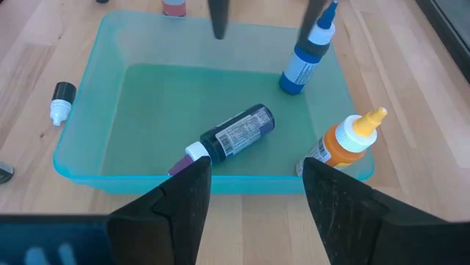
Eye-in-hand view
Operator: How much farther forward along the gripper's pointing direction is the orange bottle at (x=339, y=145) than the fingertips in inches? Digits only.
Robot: 3.4
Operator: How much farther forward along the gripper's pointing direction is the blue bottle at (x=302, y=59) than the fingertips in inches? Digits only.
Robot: 7.3
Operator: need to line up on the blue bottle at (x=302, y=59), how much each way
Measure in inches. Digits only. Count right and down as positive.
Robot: [2.6, -1.5]
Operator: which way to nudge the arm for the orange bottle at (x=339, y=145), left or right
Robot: right
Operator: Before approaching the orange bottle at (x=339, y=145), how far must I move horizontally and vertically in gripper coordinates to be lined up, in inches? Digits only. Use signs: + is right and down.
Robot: [3.0, 0.9]
